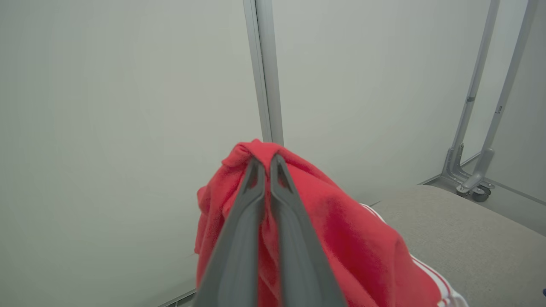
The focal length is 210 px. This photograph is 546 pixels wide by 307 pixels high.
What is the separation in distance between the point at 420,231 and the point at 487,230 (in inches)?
6.33

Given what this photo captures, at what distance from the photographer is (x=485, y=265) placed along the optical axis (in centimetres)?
41.0

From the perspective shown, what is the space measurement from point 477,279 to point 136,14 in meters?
0.797

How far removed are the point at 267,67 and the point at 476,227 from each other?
643 millimetres

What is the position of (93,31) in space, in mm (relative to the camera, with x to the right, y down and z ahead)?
(-288, -187, 323)

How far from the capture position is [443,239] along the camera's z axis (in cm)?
47.9

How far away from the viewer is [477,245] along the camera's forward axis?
0.452 m

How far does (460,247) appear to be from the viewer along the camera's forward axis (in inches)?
17.79

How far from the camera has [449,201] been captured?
0.588 m

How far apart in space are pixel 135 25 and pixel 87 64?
0.102 m

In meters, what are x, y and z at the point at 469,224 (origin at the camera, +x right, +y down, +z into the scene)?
(0.499, 0.196, 0.506)

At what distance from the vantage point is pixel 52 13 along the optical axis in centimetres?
29.3

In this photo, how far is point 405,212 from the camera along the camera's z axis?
562mm

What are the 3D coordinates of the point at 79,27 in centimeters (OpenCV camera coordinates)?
(-30.4, -19.0, 31.4)

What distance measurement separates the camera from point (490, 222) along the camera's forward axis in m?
0.504

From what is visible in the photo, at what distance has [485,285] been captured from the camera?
374 millimetres
